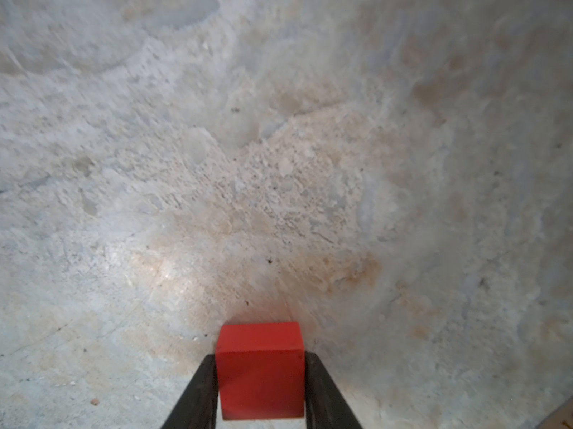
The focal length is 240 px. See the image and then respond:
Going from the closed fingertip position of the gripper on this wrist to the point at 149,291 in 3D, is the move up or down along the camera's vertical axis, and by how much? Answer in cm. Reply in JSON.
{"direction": "up", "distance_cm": 2.9}

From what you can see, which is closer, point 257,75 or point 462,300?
point 257,75

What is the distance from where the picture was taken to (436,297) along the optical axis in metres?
0.097

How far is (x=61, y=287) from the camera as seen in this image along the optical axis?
0.082 metres

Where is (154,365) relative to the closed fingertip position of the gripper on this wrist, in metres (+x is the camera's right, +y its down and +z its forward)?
(-0.043, 0.002, 0.001)

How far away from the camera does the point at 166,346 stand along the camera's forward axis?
0.090 meters

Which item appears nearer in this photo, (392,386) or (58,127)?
(58,127)

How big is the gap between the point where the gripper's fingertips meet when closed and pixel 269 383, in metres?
0.011

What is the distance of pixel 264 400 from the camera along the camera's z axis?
8.1 centimetres

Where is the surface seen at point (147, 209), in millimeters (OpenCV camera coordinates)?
(-50, -2, 81)

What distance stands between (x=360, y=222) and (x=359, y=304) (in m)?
0.031

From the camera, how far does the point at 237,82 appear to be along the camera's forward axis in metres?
0.077

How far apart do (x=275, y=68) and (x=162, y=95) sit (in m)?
0.037

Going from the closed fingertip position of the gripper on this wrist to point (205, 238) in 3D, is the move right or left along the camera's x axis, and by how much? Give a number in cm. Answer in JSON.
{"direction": "left", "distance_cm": 1.8}

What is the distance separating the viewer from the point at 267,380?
0.081m

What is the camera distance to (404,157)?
0.087 m

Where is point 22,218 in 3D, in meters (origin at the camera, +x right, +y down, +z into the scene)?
(-0.096, 0.001, 0.077)

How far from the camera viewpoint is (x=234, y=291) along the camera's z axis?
0.089m

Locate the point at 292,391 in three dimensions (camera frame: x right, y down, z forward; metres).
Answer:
(0.002, 0.059, 0.082)

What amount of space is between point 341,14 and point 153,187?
7.7 centimetres

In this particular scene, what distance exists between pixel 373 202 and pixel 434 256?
0.099ft

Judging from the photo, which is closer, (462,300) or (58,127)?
(58,127)

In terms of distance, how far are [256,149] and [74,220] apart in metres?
0.069

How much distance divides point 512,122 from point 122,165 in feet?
0.422

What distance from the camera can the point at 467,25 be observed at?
8.2 cm
